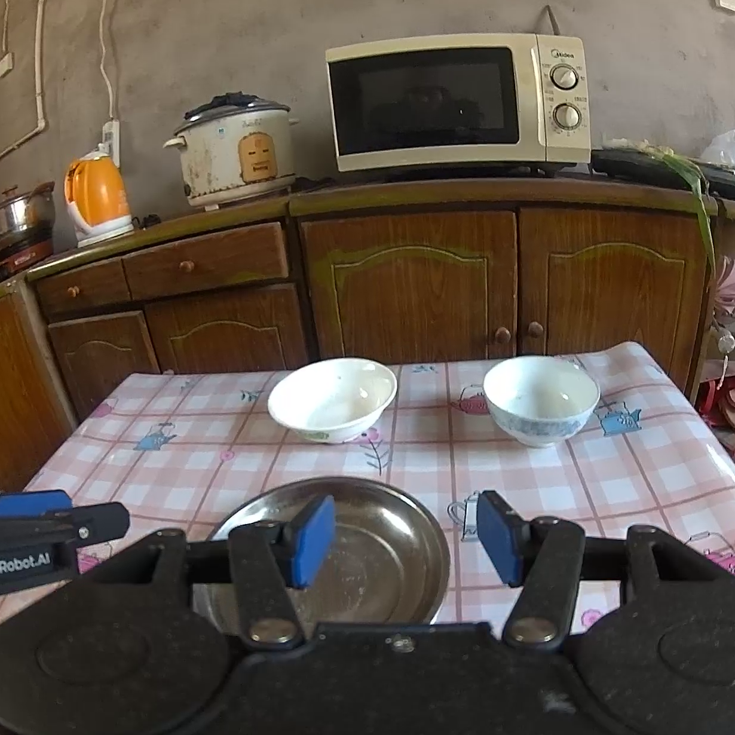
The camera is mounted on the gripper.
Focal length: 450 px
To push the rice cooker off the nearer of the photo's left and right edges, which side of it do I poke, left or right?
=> Right.
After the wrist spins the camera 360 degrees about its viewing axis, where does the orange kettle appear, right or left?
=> Left.
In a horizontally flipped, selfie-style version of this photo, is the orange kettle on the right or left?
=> Right.
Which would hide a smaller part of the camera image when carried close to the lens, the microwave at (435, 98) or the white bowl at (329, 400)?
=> The white bowl.
